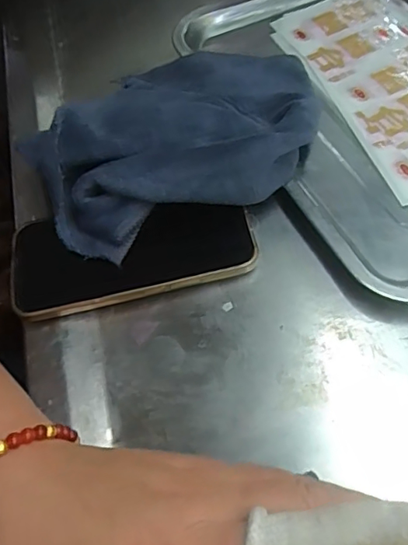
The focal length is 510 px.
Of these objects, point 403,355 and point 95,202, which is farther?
point 95,202

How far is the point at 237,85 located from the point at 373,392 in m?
0.251

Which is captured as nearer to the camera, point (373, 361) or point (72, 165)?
point (373, 361)

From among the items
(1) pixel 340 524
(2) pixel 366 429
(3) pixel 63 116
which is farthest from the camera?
(3) pixel 63 116

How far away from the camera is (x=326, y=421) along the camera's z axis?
0.961 feet

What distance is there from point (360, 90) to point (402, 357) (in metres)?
0.243

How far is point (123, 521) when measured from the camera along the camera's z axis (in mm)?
185

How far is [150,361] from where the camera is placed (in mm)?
329

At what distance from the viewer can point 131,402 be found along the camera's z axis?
12.53 inches

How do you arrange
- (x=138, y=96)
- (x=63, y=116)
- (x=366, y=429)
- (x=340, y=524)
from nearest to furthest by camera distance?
(x=340, y=524)
(x=366, y=429)
(x=63, y=116)
(x=138, y=96)

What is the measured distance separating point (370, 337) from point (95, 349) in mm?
172

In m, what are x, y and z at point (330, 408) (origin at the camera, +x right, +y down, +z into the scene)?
(0.075, 0.079, 0.297)

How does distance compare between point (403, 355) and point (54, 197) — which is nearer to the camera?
point (403, 355)

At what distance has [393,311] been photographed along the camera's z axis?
322 mm

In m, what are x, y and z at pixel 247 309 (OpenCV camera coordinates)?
(0.029, 0.023, 0.336)

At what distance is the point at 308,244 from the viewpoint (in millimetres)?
354

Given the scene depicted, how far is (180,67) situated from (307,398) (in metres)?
0.293

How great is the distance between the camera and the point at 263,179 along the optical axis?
1.125 feet

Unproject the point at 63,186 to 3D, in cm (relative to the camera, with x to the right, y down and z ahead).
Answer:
(-8.9, -5.6, 34.5)

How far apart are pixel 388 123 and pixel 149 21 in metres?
0.301

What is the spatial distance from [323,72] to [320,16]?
8.9 cm

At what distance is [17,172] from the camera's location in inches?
16.21

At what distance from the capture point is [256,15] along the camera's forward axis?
48.5 centimetres
